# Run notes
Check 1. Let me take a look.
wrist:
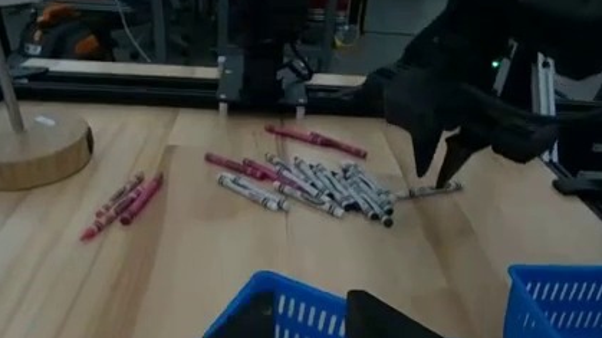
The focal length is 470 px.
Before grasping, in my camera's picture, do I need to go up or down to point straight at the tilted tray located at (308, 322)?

Down

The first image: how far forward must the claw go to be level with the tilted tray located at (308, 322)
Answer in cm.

Roughly 16.2 cm

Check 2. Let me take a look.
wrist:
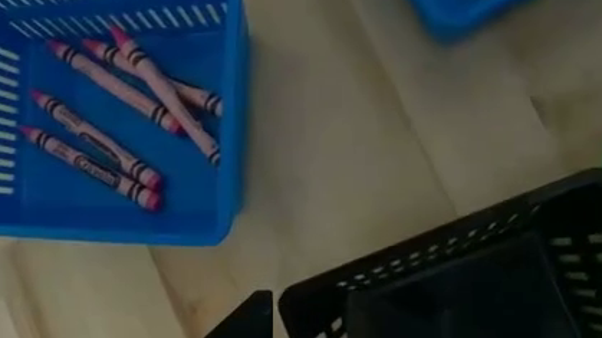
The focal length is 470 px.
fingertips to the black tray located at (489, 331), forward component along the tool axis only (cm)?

Roughly 7.3 cm

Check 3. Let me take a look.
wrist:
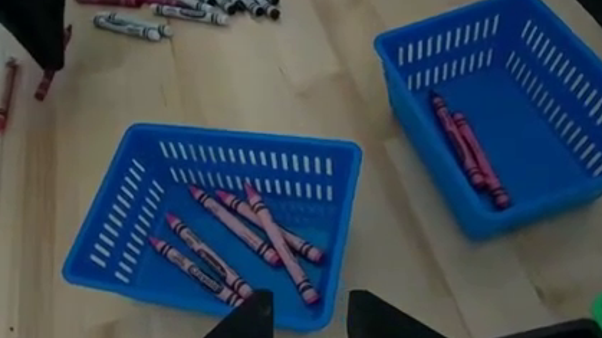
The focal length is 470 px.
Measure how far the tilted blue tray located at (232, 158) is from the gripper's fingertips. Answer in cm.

Roughly 20.9 cm

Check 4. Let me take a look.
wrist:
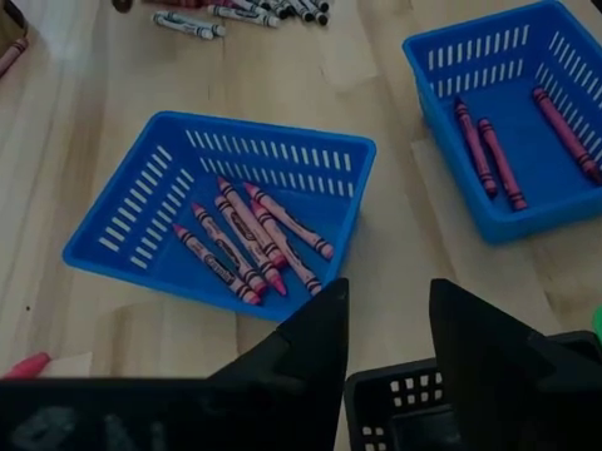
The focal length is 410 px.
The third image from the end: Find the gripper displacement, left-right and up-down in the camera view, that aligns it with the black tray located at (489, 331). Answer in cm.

8.0 cm to the right; 5.0 cm down

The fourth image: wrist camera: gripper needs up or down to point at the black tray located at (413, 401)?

Down

